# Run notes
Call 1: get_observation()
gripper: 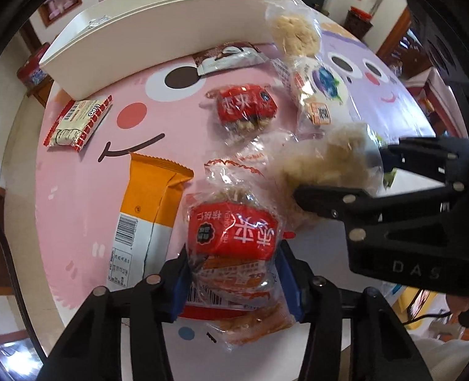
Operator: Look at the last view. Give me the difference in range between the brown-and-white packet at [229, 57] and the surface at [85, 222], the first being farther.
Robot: It's 4.6 cm farther away.
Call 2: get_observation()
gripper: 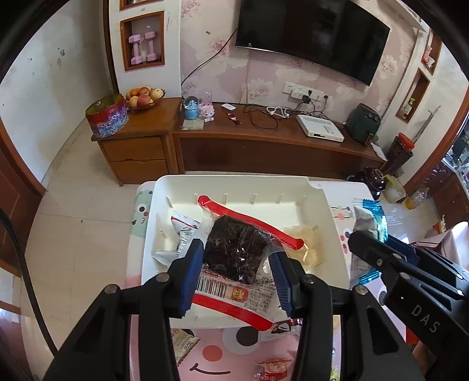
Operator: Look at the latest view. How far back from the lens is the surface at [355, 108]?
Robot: Roughly 117.5 cm from the viewpoint.
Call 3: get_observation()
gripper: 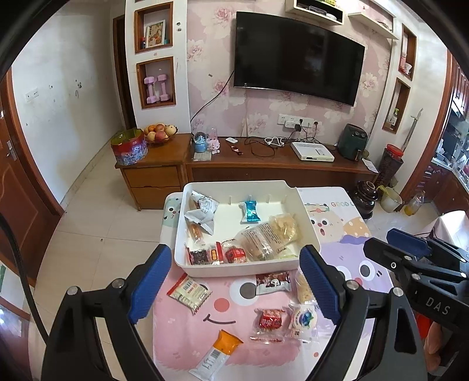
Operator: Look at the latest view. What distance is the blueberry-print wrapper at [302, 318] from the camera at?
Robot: About 28.9 cm.
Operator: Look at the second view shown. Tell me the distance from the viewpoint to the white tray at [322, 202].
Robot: Roughly 31.9 cm from the viewpoint.
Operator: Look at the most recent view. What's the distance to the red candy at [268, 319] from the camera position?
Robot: About 29.9 cm from the camera.
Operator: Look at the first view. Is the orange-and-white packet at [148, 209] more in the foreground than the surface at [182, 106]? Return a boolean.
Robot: true
